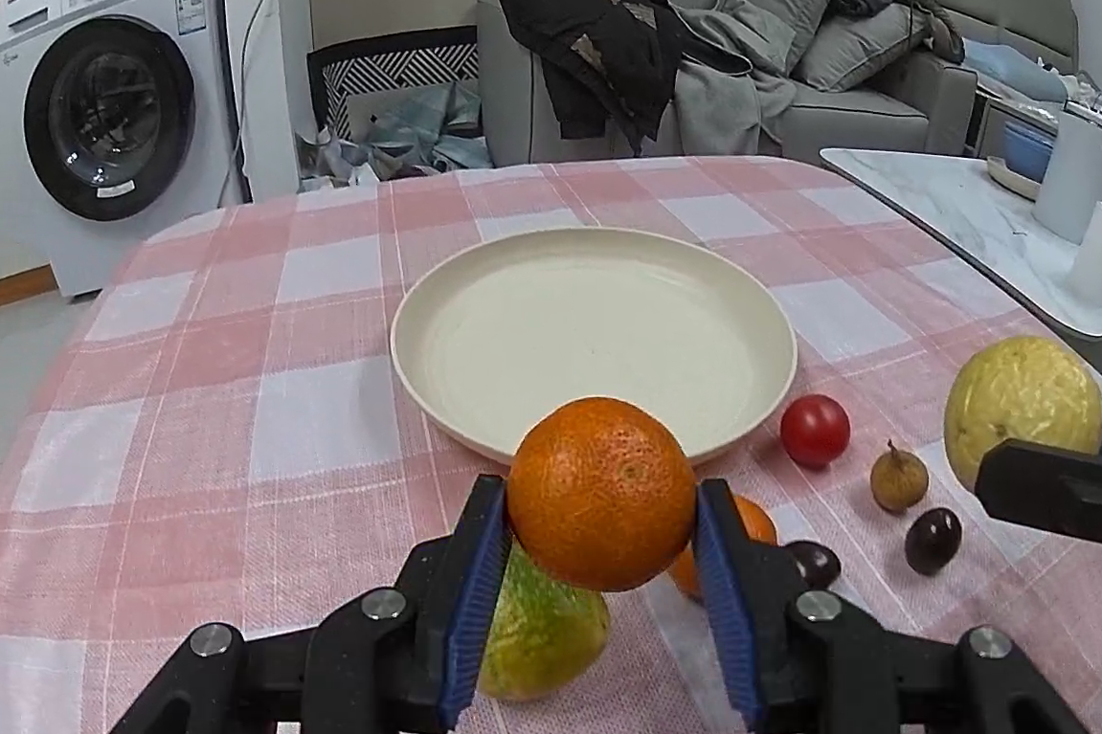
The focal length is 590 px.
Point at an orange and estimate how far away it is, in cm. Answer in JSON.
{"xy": [603, 484], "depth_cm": 11.0}
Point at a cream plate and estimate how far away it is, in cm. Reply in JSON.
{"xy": [523, 324], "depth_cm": 36.3}
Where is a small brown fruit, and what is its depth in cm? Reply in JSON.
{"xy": [901, 480], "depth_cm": 25.0}
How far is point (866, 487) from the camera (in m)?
0.27
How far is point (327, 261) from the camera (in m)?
0.43
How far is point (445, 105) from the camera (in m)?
2.08
